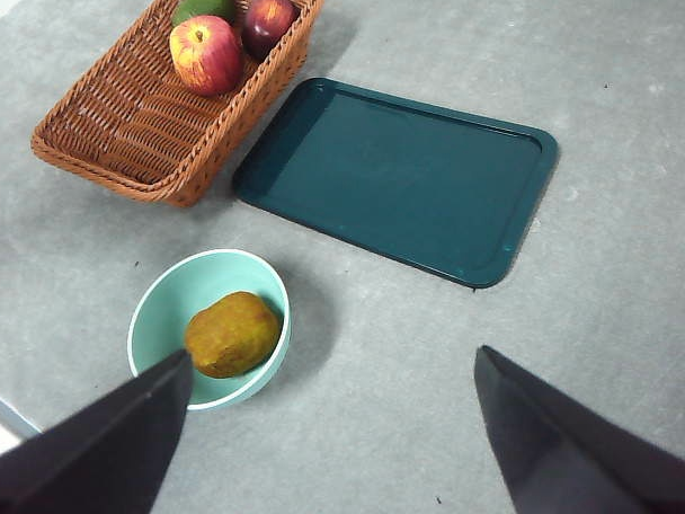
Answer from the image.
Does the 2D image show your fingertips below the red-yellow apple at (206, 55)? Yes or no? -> Yes.
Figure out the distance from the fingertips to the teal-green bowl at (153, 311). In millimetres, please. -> 293
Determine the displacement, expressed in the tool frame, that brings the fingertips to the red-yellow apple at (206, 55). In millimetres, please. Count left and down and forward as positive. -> [122, -62, 419]
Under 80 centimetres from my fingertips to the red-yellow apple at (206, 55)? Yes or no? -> Yes.
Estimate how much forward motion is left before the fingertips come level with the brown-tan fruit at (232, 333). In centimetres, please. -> 21.3
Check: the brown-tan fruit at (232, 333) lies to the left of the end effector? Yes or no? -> Yes.
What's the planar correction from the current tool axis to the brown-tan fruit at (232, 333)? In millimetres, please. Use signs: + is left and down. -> [73, 121]
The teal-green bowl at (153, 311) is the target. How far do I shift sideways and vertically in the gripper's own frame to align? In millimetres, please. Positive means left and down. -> [135, 115]
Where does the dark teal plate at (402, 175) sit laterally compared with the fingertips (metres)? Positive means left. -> -0.062
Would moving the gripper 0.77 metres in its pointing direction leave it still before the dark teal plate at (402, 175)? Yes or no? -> No.
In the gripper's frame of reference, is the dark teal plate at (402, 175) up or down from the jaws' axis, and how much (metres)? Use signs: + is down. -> 0.037
